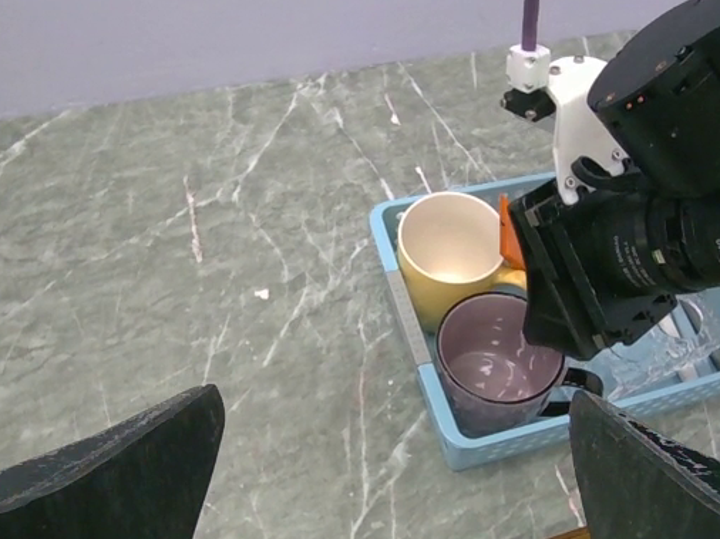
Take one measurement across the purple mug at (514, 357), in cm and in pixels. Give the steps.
Real size ≈ 9.5 cm
Edges: (497, 292), (531, 420)
Size in the image = sqrt((531 - 497)^2 + (420 - 292)^2) = 132 px
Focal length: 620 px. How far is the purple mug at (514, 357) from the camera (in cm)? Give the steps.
Distance = focal length * real size / size in the image = 620 * 9.5 / 132 = 44.6 cm
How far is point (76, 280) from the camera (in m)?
0.516
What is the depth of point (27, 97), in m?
0.595
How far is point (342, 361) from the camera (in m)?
0.503
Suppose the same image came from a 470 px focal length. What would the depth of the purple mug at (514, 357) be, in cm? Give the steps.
Distance = focal length * real size / size in the image = 470 * 9.5 / 132 = 33.8 cm
